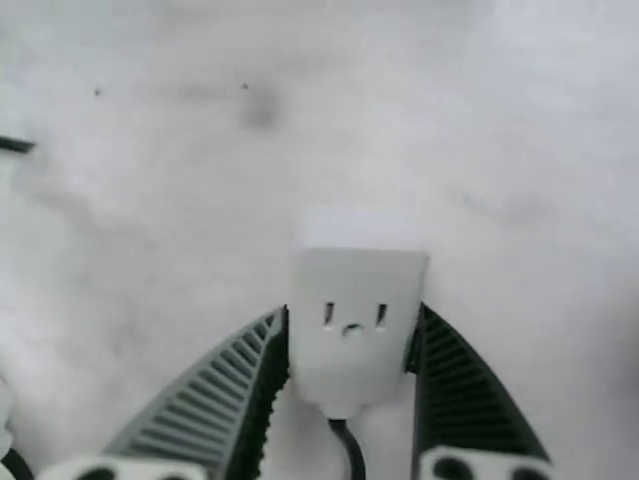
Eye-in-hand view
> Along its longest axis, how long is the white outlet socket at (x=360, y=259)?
55 mm.
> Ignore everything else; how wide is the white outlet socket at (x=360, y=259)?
30 mm.
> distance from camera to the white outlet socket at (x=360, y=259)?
100 mm.
